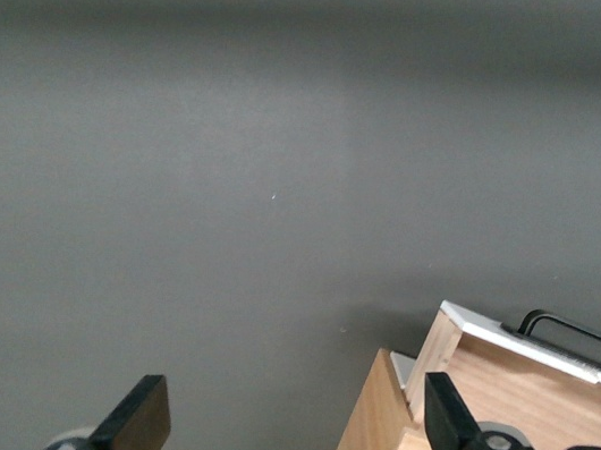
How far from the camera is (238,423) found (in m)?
0.622

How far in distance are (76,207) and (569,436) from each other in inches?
26.28

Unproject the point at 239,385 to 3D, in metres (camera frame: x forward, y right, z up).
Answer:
(0.616, -0.085, -0.226)

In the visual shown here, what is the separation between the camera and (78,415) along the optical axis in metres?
0.637

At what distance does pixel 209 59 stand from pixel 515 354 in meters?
0.507

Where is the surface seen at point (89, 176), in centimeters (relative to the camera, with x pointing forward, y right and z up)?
(59.8, -27.9, 6.4)

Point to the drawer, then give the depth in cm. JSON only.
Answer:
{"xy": [550, 400], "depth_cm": 46.1}

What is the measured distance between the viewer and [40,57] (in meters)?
0.586

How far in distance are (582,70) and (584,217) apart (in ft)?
0.614

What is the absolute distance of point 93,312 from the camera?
0.618 m

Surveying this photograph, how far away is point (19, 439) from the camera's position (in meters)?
0.646

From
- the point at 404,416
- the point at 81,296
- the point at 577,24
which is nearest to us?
the point at 404,416

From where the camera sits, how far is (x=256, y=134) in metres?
0.576

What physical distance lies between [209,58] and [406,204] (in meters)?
0.315

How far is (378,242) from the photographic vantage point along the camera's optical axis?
1.905 feet

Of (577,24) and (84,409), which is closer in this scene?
(577,24)

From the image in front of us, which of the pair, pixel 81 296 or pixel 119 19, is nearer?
pixel 119 19

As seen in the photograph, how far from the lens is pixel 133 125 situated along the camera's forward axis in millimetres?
586
